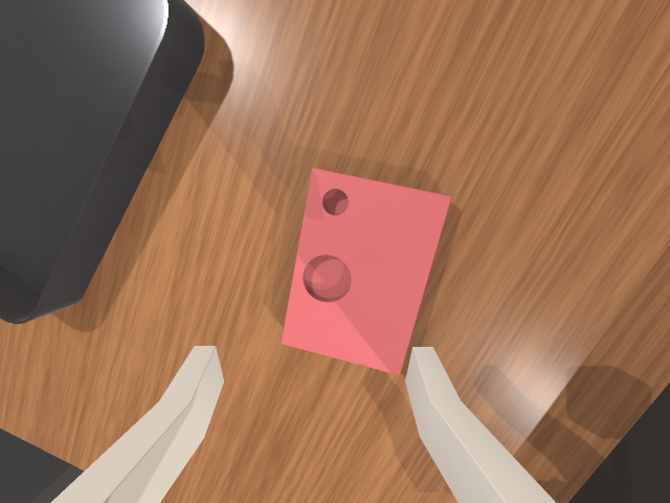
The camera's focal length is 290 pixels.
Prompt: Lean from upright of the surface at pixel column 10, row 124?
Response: 90 deg

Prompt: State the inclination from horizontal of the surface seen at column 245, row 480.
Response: 0 deg

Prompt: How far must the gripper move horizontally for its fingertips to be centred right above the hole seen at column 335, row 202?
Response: 6 centimetres

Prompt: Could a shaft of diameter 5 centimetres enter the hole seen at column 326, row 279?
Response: no

